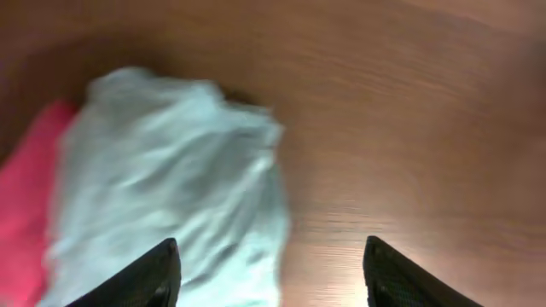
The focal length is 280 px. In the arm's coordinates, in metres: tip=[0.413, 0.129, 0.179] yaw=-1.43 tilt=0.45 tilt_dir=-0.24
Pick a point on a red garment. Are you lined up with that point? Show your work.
Red garment: at (27, 171)
Spot straight below the gripper: (245, 192)
Error right in the image ~ -0.158 m
Error up in the image ~ 0.014 m
Image right, in the arm's axes = (cos(yaw), sin(yaw)) = (cos(-1.43), sin(-1.43)) = (0.140, -0.990)
Image up, in the arm's axes = (-sin(yaw), cos(yaw)) = (0.990, 0.140)
Move = error right * image right + error up * image up = -0.158 * (0.140, -0.990) + 0.014 * (0.990, 0.140) = (-0.008, 0.158) m
New position = tip + move = (0.413, 0.129) + (-0.008, 0.158) = (0.405, 0.287) m
Length of the move = sqrt((-0.008)**2 + 0.158**2) = 0.158 m
Lined up (within 0.02 m)? 0.158 >= 0.02, so no
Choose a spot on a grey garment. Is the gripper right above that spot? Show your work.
Grey garment: at (169, 171)
Spot straight below the gripper: (245, 192)
Error right in the image ~ -0.053 m
Error up in the image ~ 0.017 m
Image right, in the arm's axes = (cos(yaw), sin(yaw)) = (cos(-1.43), sin(-1.43)) = (0.140, -0.990)
Image up, in the arm's axes = (-sin(yaw), cos(yaw)) = (0.990, 0.140)
Move = error right * image right + error up * image up = -0.053 * (0.140, -0.990) + 0.017 * (0.990, 0.140) = (0.009, 0.055) m
New position = tip + move = (0.413, 0.129) + (0.009, 0.055) = (0.422, 0.184) m
Length of the move = sqrt(0.009**2 + 0.055**2) = 0.056 m
Lined up (within 0.02 m)? 0.056 >= 0.02, so no
